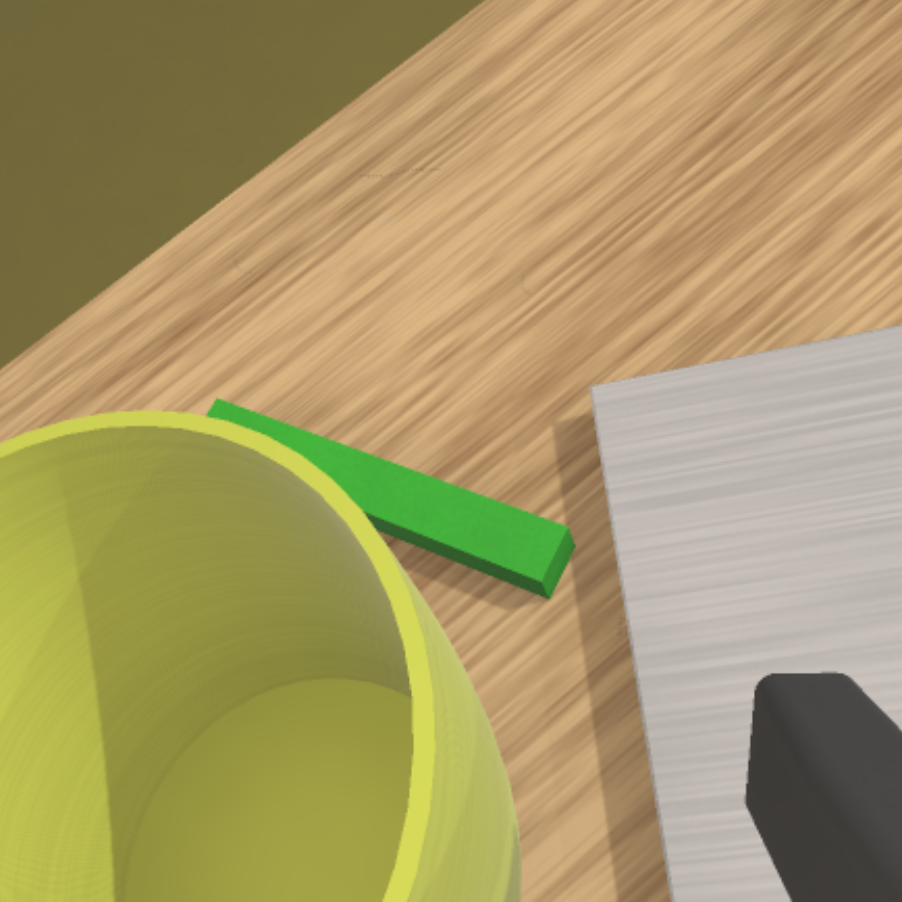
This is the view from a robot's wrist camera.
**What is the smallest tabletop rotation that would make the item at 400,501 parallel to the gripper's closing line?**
28°.

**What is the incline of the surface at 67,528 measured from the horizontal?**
88°.

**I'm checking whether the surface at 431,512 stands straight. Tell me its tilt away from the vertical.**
90°.

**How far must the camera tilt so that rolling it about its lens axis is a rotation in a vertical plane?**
58°.

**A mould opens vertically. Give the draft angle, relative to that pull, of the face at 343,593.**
6°.

